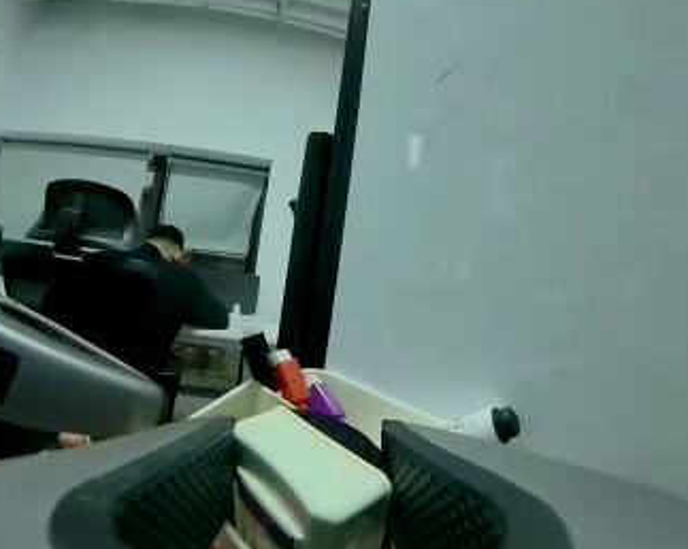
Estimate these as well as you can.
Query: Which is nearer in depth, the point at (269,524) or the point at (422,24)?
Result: point at (269,524)
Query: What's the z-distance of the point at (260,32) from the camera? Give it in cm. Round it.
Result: 196
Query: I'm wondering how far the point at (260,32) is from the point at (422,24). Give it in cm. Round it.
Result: 249
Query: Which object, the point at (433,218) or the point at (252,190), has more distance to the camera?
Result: point at (252,190)
